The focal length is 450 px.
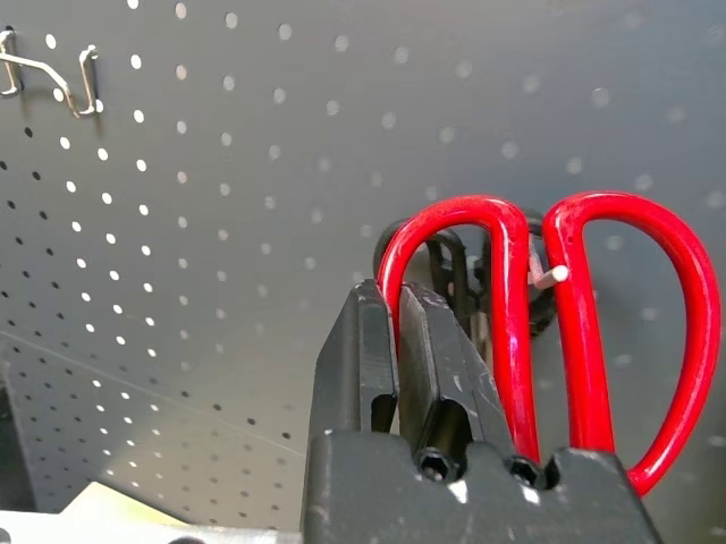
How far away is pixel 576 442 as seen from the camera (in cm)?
9.7

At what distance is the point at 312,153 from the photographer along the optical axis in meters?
0.191

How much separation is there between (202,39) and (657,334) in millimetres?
218

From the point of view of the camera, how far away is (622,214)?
10.8cm

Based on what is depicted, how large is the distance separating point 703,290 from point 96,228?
0.275 m

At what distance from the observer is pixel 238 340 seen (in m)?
0.252

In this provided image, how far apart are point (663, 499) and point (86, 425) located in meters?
0.377

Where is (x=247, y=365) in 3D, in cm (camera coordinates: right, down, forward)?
(-6.3, 5.4, 25.9)

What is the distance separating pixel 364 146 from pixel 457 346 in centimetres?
11.2

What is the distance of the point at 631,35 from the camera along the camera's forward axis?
13.8 centimetres

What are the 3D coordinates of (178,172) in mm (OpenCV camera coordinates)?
(-87, -49, 218)

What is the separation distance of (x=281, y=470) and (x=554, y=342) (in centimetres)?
19.4

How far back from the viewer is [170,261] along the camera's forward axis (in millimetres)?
245

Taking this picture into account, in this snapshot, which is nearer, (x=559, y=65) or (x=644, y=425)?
(x=559, y=65)

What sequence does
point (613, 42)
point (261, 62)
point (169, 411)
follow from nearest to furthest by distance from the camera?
point (613, 42) < point (261, 62) < point (169, 411)

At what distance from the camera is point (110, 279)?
267 mm

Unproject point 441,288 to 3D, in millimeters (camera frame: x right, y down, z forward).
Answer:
(30, 5, 157)

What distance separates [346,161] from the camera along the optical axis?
18.7cm

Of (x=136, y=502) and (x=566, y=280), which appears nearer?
(x=566, y=280)

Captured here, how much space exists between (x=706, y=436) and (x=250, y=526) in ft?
0.955

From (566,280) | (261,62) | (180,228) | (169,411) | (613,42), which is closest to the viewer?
(566,280)

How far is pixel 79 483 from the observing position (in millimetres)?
389
